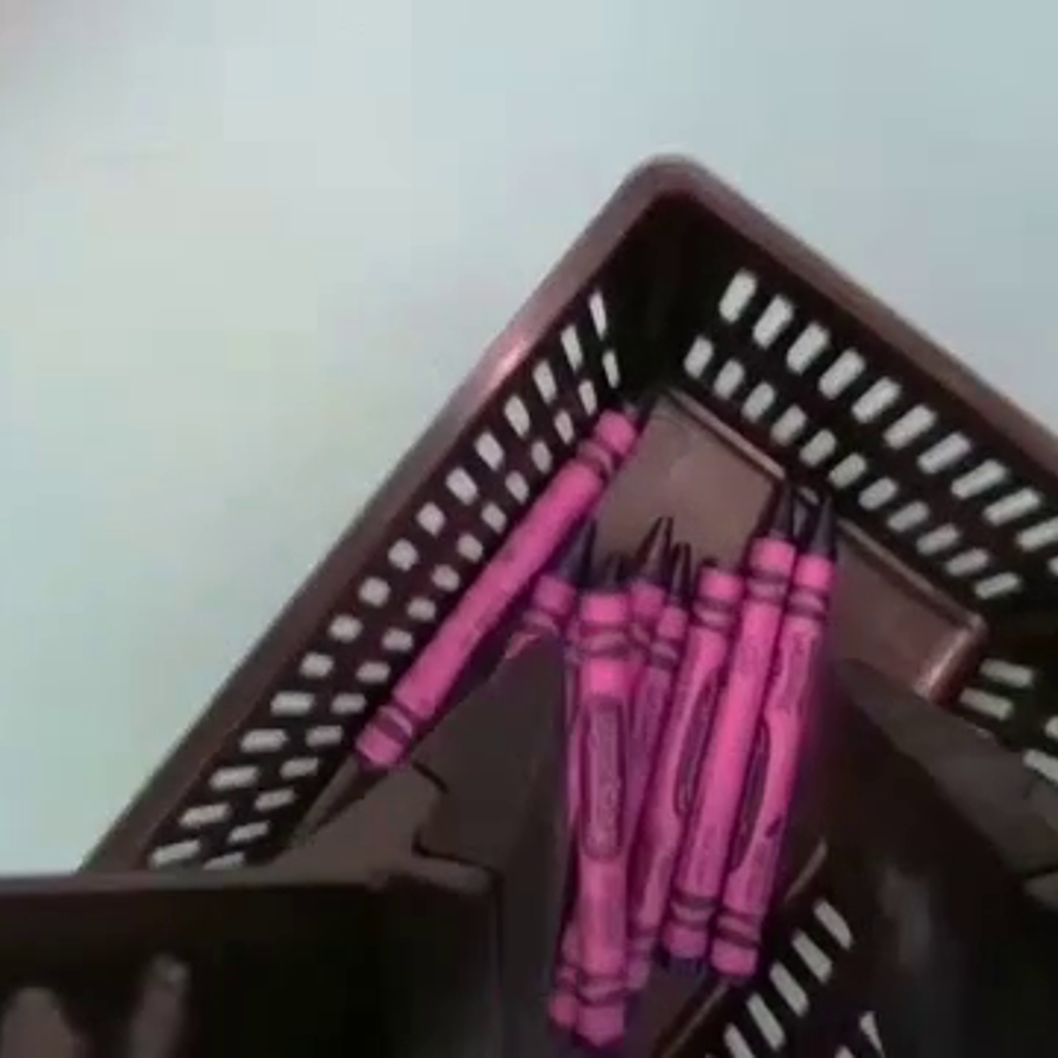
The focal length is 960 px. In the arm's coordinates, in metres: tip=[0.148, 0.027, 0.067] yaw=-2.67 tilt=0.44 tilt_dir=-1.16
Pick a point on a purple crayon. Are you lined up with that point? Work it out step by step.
Purple crayon: at (771, 545)
Where the gripper would land: (659, 661)
Gap right in the image: about 0.021 m
Gap up in the image: about 0.021 m
Image right, in the arm's axes = (cos(yaw), sin(yaw)) = (cos(-2.67), sin(-2.67)) = (-0.891, -0.454)
Image up, in the arm's axes = (-sin(yaw), cos(yaw)) = (0.454, -0.891)
Move = gap right * image right + gap up * image up = 0.021 * (-0.891, -0.454) + 0.021 * (0.454, -0.891) = (-0.009, -0.028) m
Target = tip + move = (0.148, 0.027) + (-0.009, -0.028) = (0.139, -0.001) m
Length of the move = sqrt((-0.009)^2 + (-0.028)^2) = 0.029 m
Lined up (within 0.02 m)? 0.029 >= 0.02, so no
